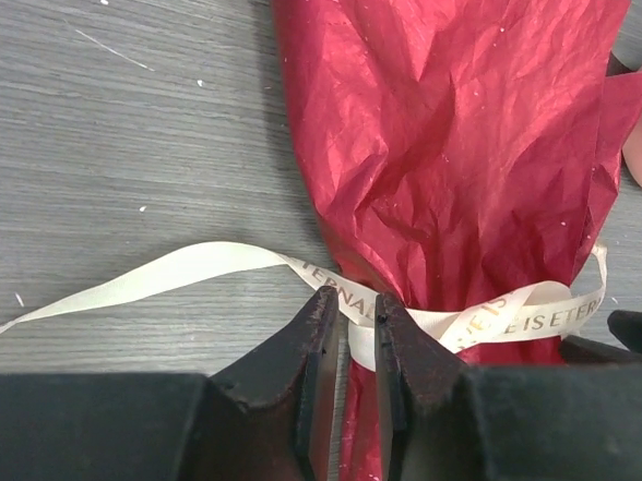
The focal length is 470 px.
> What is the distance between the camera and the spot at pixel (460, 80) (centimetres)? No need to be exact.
Its depth is about 25 centimetres.
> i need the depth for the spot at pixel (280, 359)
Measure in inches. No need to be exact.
Somewhere near 3 inches.
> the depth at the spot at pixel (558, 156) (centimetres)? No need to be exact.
The camera is 29 centimetres from the spot at pixel (558, 156).
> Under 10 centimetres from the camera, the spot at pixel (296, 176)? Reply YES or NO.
NO.
